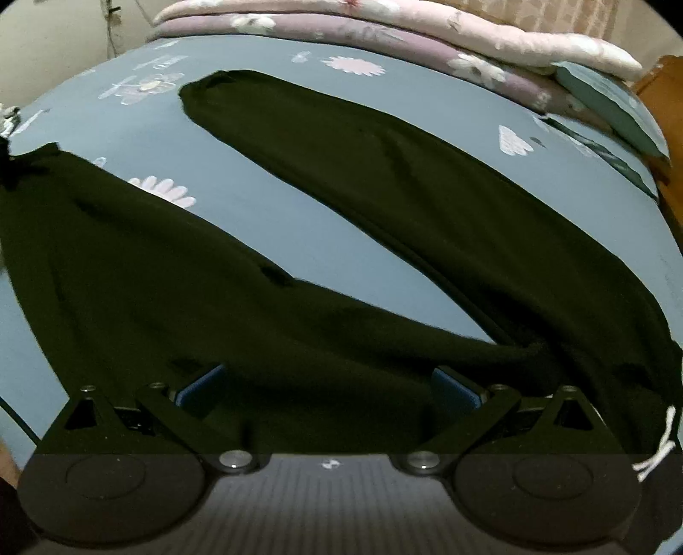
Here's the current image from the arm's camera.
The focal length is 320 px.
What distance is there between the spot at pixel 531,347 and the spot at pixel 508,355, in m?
0.033 m

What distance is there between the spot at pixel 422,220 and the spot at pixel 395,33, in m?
0.782 m

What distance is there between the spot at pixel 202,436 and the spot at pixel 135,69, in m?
1.012 m

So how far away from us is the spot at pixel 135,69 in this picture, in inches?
23.8 in

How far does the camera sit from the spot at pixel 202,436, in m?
0.066 m

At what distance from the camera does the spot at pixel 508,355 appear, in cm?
19.5 cm

